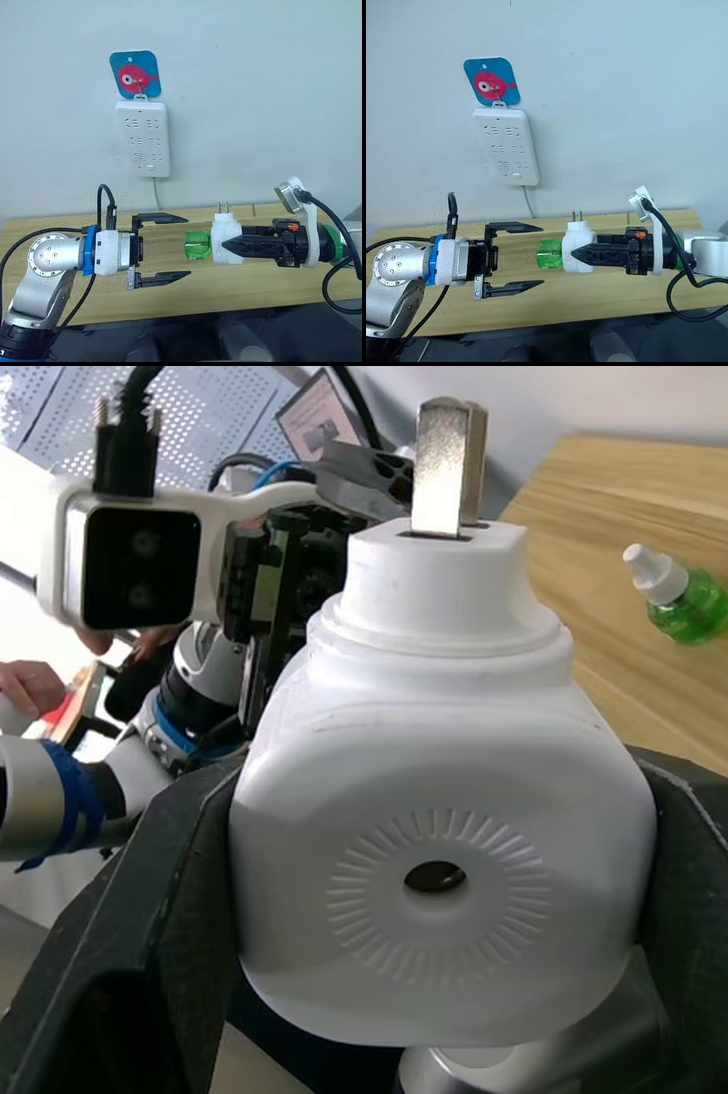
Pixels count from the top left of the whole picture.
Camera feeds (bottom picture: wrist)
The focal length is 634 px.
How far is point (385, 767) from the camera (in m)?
0.074
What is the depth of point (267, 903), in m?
0.083
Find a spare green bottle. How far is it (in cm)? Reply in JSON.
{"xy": [682, 599], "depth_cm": 38.7}
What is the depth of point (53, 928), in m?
0.063
